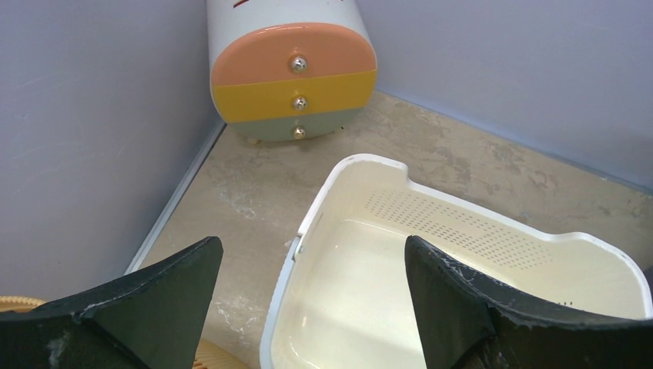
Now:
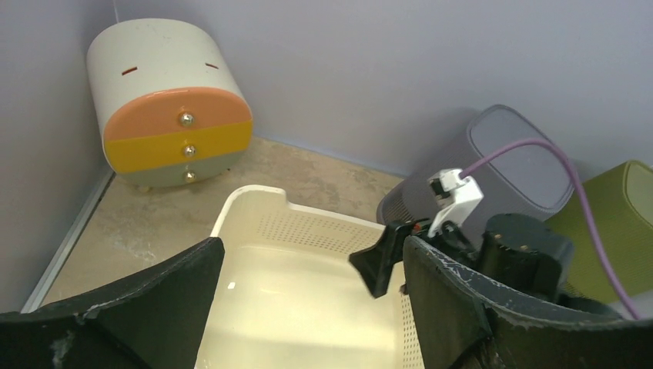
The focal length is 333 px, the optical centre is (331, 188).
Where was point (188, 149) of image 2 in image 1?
[298, 101]
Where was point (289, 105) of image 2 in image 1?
[425, 54]
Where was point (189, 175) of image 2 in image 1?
[297, 131]
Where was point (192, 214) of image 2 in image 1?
[298, 174]
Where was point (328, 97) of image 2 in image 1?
[479, 44]
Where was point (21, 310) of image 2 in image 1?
[141, 243]
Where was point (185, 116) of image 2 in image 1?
[297, 60]
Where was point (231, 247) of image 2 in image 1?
[333, 219]
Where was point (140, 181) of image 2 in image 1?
[248, 132]
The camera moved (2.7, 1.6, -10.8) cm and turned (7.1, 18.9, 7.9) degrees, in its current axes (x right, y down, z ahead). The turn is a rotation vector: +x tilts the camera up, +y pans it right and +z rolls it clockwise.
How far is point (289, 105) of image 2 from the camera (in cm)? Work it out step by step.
Match in image 1: (425, 54)
Lens distortion: small
With the camera's turn undone = (425, 54) rotated by (-7.1, -18.9, -7.9) degrees = (296, 100)
Parallax in x = 296 - 289 = 7 px, too small to triangulate
Estimated depth ≈ 71.6 cm
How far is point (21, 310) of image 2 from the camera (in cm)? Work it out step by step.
Match in image 1: (141, 243)
Lens distortion: small
With the camera's turn undone = (141, 243) rotated by (-7.1, -18.9, -7.9) degrees = (-42, 356)
Parallax in x = -42 - 21 = -63 px
Pixels from centre = -42 - 331 = -373 px
Depth = (focal length × move right - pixels from centre × move ahead) / parallax = (333 × 2.7 - (-373) × (-10.8)) / (-63) = (899.1 - 4028.4) / (-63) = -3129.3 / (-63) = 49.7 cm
